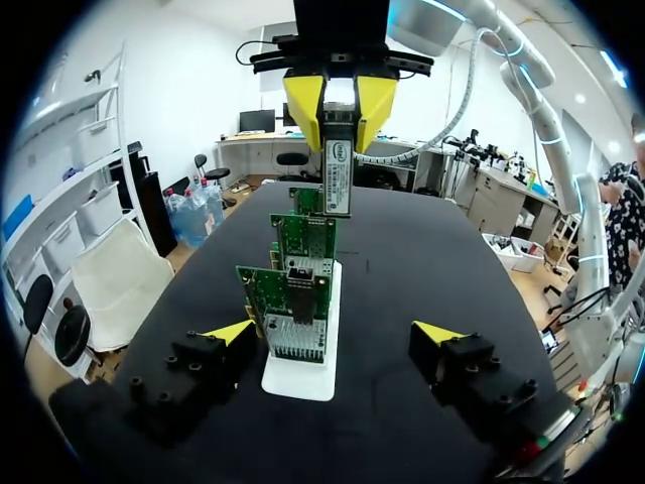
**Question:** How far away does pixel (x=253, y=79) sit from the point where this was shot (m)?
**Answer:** 2.33 metres

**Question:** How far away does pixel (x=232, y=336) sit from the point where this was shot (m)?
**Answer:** 0.08 metres

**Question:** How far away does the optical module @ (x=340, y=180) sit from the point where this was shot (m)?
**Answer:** 0.12 metres

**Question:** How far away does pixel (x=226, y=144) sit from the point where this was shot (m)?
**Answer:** 2.27 metres

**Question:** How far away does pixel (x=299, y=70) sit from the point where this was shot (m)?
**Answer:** 0.11 metres

